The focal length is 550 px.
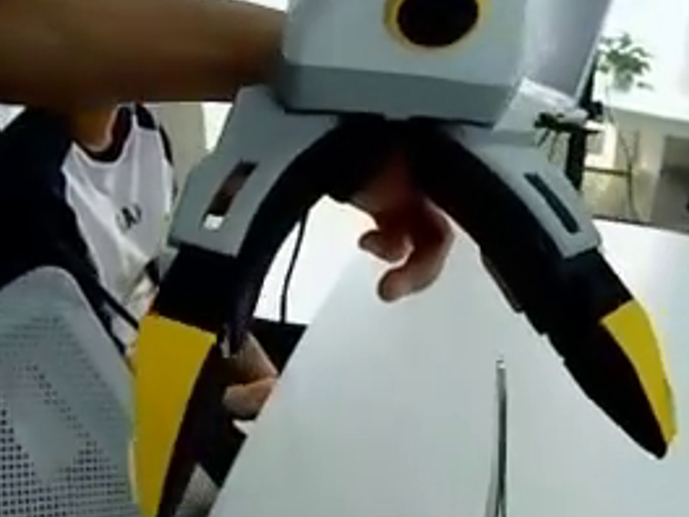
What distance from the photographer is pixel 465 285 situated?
0.50 meters

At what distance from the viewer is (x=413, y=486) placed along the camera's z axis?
286 mm

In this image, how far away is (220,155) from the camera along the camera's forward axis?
162 millimetres

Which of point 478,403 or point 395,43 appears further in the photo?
point 478,403

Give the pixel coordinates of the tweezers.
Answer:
(494, 515)

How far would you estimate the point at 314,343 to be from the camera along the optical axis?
43.1cm

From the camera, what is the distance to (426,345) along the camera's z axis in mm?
416

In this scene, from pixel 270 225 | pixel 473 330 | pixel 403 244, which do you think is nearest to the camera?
pixel 270 225

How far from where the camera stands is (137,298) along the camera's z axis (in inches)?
31.86

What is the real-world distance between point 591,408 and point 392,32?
0.29 meters

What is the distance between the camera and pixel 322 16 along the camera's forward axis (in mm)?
147

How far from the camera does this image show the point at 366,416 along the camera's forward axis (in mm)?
345

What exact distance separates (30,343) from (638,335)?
10.37 inches

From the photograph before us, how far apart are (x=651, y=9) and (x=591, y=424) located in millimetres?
3892

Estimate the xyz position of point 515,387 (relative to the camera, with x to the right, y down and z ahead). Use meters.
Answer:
(0.118, 0.089, 0.361)

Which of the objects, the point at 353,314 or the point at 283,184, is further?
the point at 353,314

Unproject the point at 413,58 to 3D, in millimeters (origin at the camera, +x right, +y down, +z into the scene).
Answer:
(17, -60, 158)

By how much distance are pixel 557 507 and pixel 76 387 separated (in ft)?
0.87
